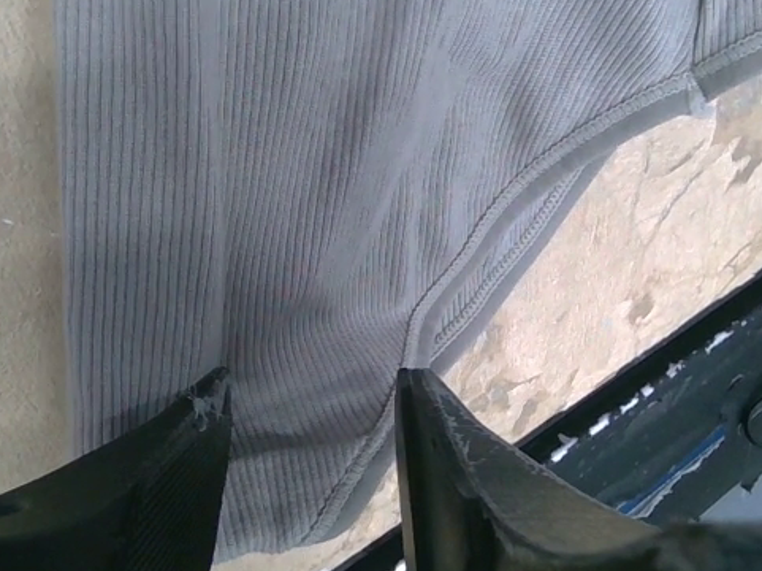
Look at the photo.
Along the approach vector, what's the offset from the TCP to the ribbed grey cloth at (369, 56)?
4.3 centimeters

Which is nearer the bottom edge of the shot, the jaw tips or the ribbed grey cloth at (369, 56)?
The jaw tips

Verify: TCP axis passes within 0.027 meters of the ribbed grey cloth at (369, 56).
No

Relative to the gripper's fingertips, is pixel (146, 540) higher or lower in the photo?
Lower

